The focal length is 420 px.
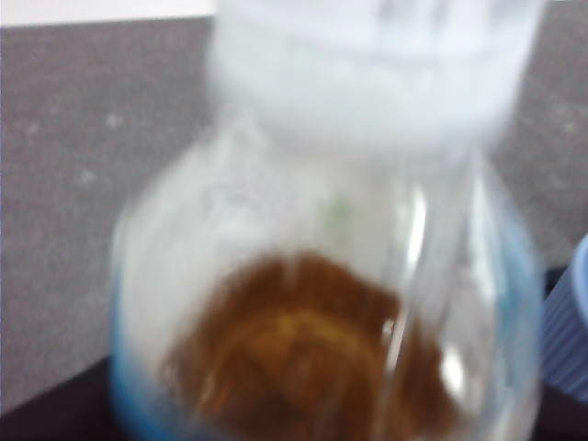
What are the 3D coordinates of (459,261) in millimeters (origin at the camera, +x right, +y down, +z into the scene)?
(109, 27, 287)

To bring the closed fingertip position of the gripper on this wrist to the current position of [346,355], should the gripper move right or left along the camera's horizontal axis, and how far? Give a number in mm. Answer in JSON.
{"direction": "right", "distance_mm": 19}

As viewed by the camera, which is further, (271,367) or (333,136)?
(333,136)

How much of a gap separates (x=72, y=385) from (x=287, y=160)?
0.924 feet

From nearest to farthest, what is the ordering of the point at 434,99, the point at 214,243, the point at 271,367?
the point at 271,367 < the point at 214,243 < the point at 434,99

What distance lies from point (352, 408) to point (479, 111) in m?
0.357

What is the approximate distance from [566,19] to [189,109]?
0.554m

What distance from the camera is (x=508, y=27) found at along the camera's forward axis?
561mm

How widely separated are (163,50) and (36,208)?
0.812 ft

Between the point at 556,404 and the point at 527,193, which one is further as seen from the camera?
the point at 527,193

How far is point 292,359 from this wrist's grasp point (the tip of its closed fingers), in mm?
39

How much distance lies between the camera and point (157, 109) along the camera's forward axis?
385 millimetres

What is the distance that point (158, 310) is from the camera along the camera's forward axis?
0.246m

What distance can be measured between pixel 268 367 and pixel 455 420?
6.9cm

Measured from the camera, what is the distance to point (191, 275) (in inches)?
10.43

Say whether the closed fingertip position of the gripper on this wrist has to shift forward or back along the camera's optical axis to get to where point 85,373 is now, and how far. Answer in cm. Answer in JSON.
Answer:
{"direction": "back", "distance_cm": 3.5}

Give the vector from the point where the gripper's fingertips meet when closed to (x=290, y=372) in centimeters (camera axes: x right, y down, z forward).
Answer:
(-0.4, 2.4, 2.4)

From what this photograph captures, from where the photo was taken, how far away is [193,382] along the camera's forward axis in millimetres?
144

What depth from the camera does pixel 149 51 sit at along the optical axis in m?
0.456

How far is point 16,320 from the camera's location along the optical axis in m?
0.236

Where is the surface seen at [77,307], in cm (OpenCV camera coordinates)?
(-12.9, 5.0, 24.4)

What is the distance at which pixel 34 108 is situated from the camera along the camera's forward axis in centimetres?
37.3

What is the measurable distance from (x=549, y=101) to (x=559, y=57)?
119 mm

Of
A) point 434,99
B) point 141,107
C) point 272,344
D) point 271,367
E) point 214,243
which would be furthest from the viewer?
point 434,99

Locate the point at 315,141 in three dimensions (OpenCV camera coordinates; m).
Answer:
(0.013, -0.071, 0.370)

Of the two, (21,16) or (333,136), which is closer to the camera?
(333,136)

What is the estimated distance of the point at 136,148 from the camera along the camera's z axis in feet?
1.133
